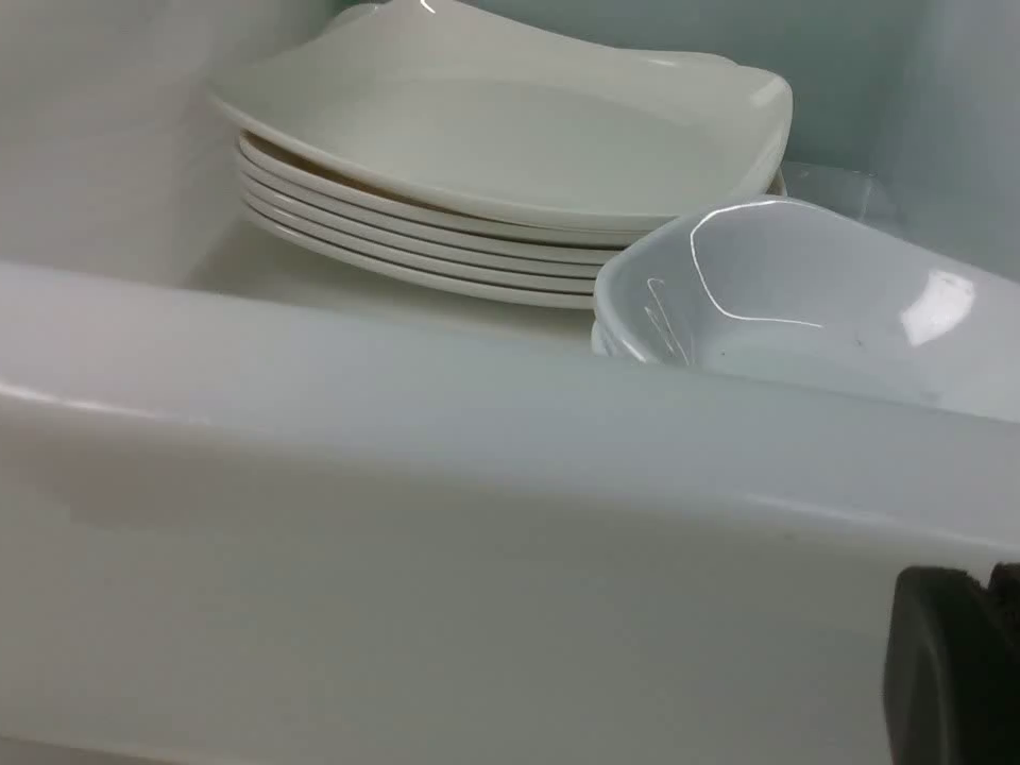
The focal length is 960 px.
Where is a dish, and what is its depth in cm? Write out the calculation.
Position in the image: (363, 102)
Endpoints: (260, 61), (771, 178)
Span in the image = √((771 - 260)² + (178 - 61)²) = 524 px
True span ≈ 24.2 cm
Depth = focal length × true span / span in the image = 960 × 24.2 / 524 = 44.3 cm
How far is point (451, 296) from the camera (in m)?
0.420
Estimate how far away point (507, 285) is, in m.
0.393
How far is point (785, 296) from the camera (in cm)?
29.9
